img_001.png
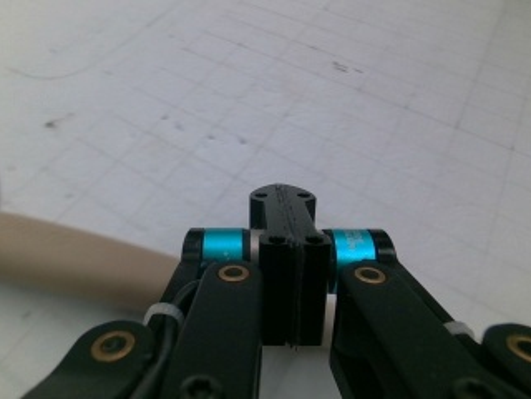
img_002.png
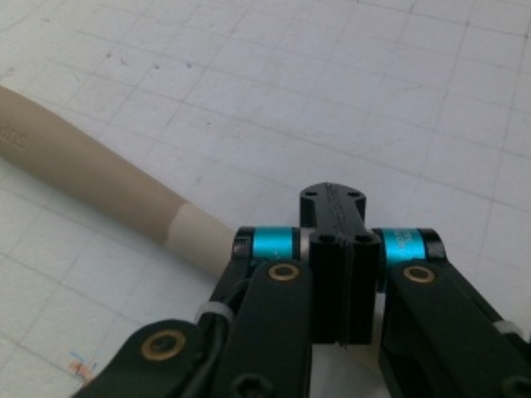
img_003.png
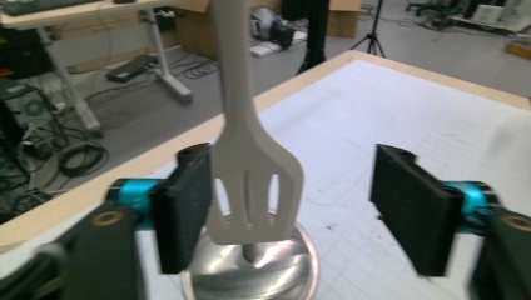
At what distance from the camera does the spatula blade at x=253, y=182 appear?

~187 mm

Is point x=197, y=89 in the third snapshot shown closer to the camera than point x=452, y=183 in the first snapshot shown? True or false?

False

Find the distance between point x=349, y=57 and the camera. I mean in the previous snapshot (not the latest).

~147 mm

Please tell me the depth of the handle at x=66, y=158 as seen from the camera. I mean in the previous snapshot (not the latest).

~125 mm

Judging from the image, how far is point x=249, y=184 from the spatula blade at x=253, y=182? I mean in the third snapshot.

~4 mm

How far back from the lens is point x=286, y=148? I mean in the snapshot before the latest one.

~132 mm

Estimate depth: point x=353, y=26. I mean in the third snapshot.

~2624 mm

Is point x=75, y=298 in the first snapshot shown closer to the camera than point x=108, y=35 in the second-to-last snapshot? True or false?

True

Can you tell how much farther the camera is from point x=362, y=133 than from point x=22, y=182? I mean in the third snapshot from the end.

~26 mm

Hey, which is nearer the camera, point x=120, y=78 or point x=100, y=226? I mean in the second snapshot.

Point x=100, y=226

